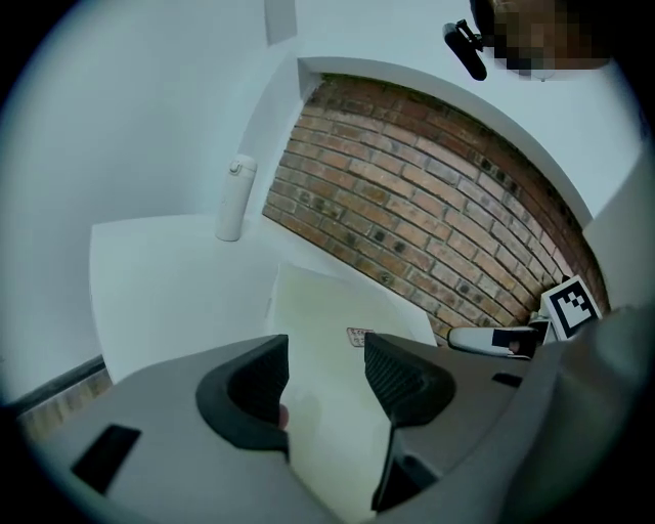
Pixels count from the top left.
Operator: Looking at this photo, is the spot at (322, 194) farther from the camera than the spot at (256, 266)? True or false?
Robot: True.
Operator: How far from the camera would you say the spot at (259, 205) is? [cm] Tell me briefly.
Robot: Somewhere near 68.4 cm.
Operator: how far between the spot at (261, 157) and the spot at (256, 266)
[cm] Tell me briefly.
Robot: Approximately 50.4 cm.
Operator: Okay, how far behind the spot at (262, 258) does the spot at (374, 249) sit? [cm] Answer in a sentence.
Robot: It's 17.2 cm farther away.
